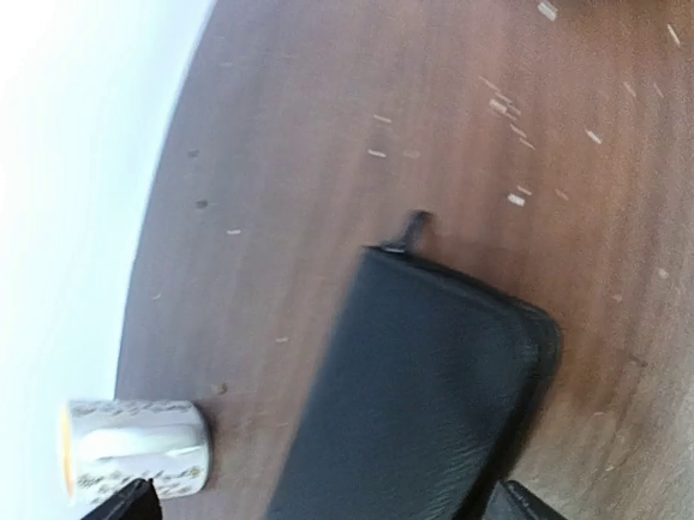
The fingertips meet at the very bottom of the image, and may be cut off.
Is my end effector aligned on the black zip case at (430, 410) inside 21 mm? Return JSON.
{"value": false}
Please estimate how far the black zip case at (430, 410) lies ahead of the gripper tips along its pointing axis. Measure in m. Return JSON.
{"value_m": 0.050}
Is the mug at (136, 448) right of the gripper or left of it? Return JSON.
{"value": "left"}
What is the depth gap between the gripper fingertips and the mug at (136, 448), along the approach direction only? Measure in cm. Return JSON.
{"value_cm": 13.4}
